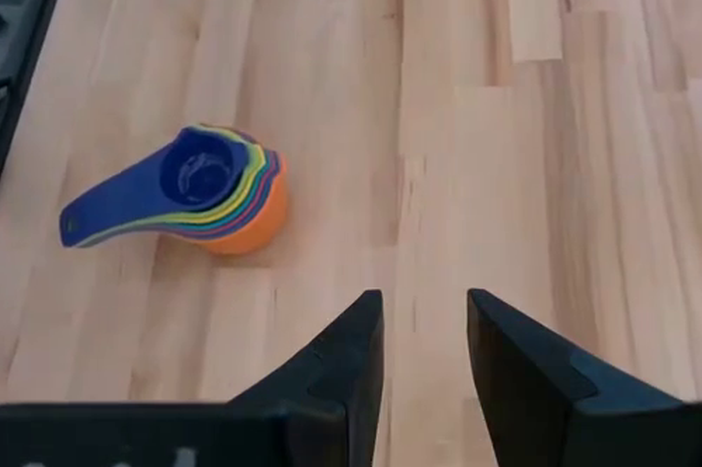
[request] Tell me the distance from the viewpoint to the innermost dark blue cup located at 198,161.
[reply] ~12 inches
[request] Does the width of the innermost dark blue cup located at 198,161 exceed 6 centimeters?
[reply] nope
